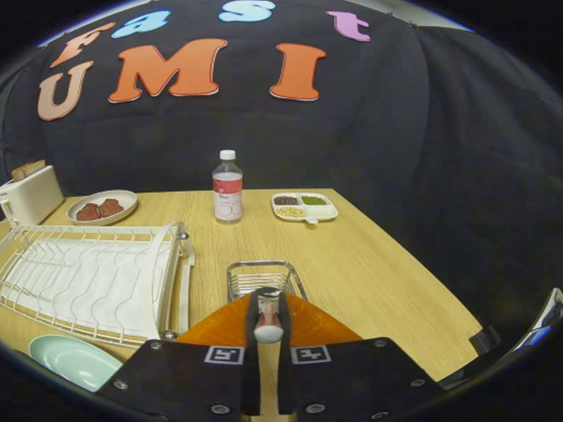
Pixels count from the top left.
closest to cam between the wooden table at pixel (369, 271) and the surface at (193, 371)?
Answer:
surface at (193, 371)
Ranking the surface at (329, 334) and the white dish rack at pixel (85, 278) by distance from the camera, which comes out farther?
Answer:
white dish rack at pixel (85, 278)
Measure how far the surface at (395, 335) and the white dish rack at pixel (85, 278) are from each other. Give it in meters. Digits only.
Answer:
0.466
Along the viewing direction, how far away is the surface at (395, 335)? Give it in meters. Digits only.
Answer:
0.236
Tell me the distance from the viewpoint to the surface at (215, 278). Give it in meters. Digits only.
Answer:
0.322
